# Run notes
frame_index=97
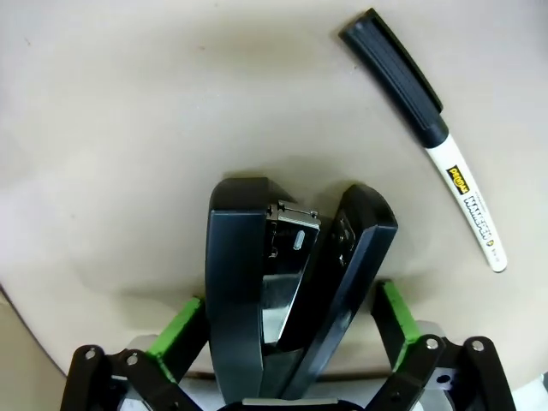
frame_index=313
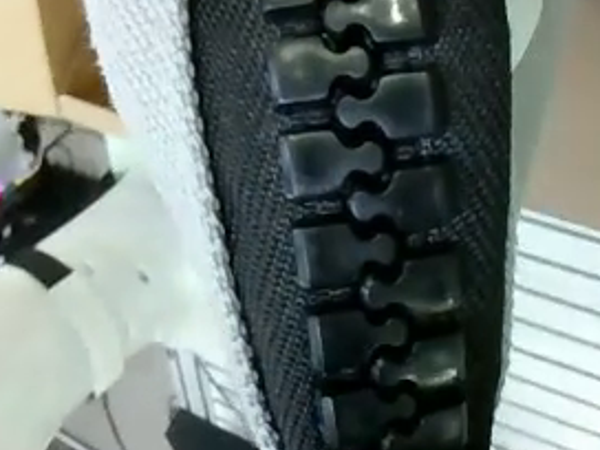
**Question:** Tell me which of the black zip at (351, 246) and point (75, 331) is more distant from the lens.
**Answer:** Point (75, 331)

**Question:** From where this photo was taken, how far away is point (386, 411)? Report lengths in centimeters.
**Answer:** 7.2 cm

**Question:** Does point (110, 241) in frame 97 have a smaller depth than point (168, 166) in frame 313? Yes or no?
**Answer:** No

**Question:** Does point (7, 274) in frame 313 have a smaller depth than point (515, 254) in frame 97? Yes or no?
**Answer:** No

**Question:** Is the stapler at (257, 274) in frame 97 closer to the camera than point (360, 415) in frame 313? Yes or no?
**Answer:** No

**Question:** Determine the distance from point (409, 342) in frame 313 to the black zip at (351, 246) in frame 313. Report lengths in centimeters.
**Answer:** 1.0 cm

